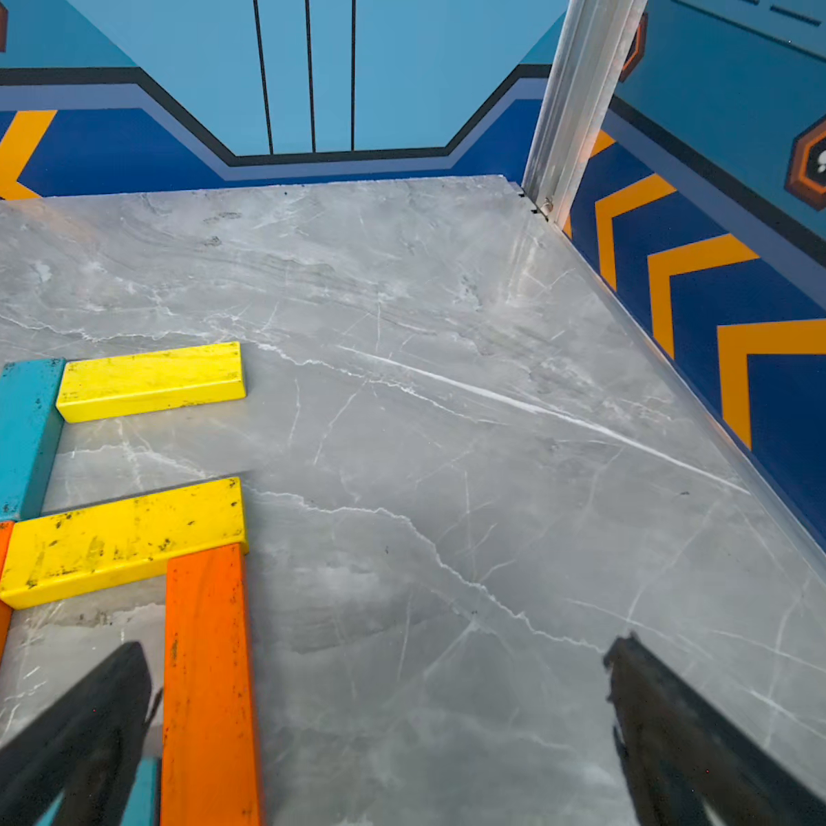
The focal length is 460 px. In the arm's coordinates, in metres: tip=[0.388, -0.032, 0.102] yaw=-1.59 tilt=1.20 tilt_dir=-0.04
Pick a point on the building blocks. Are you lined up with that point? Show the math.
Building blocks: pixel (126, 544)
Where the gripper would land, going straight down: (369, 743)
Error right in the image ~ -0.099 m
Error up in the image ~ 0.059 m
Image right, in the arm's axes = (cos(yaw), sin(yaw)) = (cos(-1.59), sin(-1.59)) = (-0.019, -1.000)
Image up, in the arm's axes = (-sin(yaw), cos(yaw)) = (1.000, -0.019)
Move = error right * image right + error up * image up = -0.099 * (-0.019, -1.000) + 0.059 * (1.000, -0.019) = (0.061, 0.098) m
New position = tip + move = (0.388, -0.032) + (0.061, 0.098) = (0.449, 0.066) m
Distance to move = sqrt(0.061**2 + 0.098**2) = 0.115 m
Lined up (within 0.02 m)? 0.115 >= 0.02, so no
